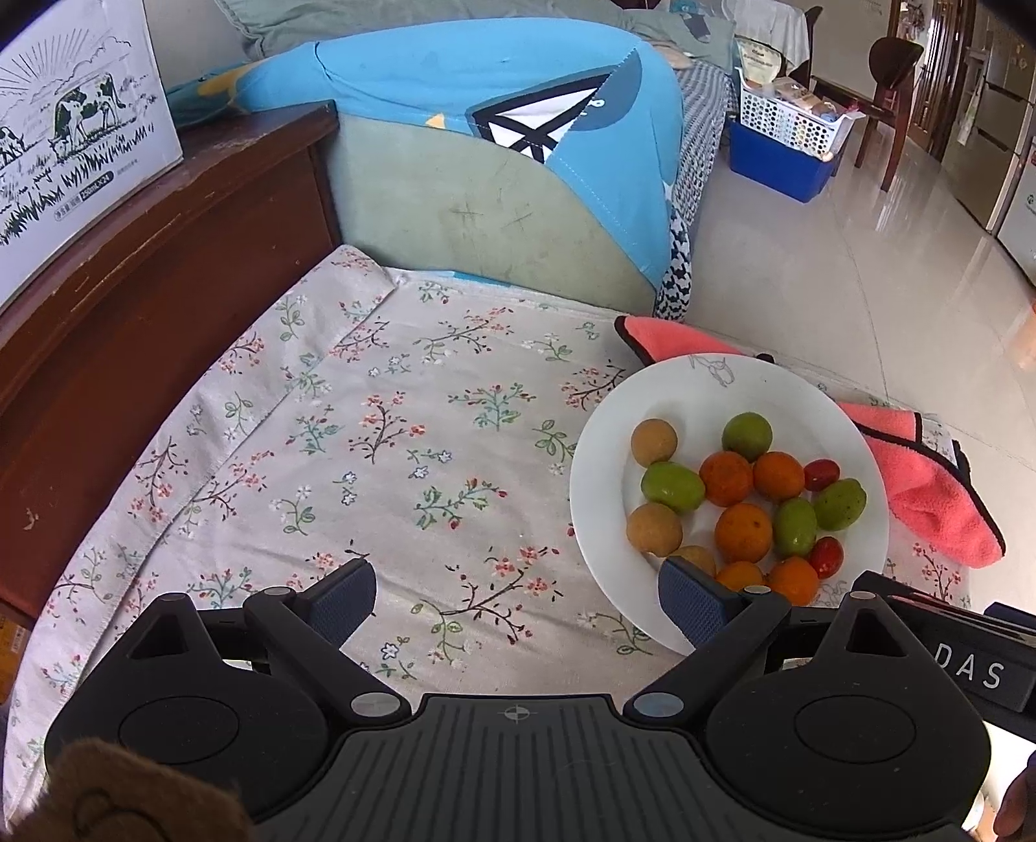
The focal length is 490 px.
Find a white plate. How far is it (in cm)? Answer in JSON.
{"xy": [703, 390], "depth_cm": 30.4}
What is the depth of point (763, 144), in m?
1.25
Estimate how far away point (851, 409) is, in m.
0.29
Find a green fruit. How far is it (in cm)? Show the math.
Position in the image: (667, 484)
Endpoints: (665, 504), (683, 465)
Size in pixels = √((683 − 665)² + (504 − 465)²) = 43 px
Actual size ≈ 2.4 cm
Distance = focal length × actual size / size in pixels = 490 × 2.4 / 43 = 27.3 cm
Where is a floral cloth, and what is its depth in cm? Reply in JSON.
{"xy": [394, 419], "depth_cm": 32.4}
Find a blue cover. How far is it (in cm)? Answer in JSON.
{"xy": [491, 80], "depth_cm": 27.9}
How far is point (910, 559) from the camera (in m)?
0.24
